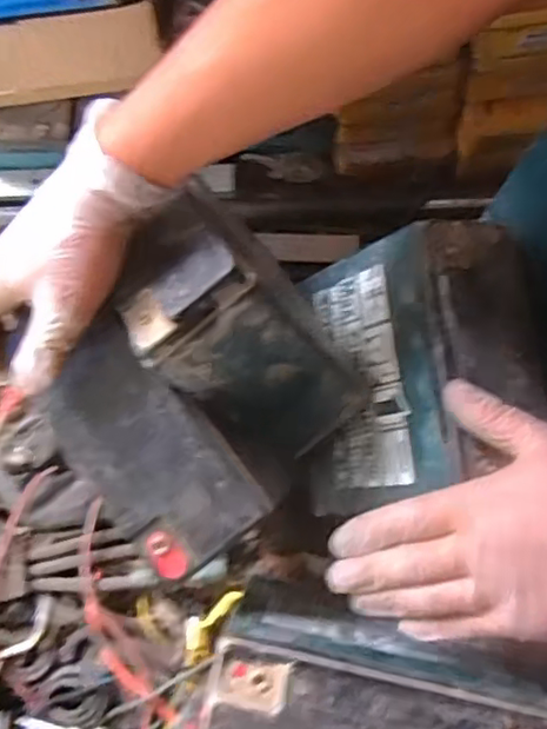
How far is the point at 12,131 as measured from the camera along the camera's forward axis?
55.2 centimetres

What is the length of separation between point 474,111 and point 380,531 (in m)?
0.336

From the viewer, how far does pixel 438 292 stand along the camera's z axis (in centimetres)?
43.2

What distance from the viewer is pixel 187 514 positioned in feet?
1.315

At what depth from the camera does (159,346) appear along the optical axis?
0.375 meters

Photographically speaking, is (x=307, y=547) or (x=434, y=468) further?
(x=307, y=547)

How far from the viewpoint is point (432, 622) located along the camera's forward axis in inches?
15.46

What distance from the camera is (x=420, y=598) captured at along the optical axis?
0.388 meters

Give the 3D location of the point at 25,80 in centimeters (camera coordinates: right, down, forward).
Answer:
(-17.5, -20.0, 48.0)

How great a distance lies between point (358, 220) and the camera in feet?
2.002

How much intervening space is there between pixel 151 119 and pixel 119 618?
38.1 centimetres

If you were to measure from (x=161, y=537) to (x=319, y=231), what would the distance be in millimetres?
307

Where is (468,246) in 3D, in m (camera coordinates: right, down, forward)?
(0.122, -0.075, 0.439)

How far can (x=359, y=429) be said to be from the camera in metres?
0.490

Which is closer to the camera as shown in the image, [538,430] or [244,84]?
[244,84]

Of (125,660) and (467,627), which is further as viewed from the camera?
(125,660)

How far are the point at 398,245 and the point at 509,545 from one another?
193 millimetres

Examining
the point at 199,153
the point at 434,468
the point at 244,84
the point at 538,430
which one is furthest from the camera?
the point at 434,468

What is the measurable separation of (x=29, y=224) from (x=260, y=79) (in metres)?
0.148

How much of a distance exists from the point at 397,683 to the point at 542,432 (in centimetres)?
14.6

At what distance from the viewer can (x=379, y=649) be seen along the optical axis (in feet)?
1.386

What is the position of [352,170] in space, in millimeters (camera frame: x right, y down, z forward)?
(68, -168, 594)

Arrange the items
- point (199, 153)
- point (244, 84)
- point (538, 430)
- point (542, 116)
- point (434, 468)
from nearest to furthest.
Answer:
point (244, 84), point (199, 153), point (538, 430), point (434, 468), point (542, 116)
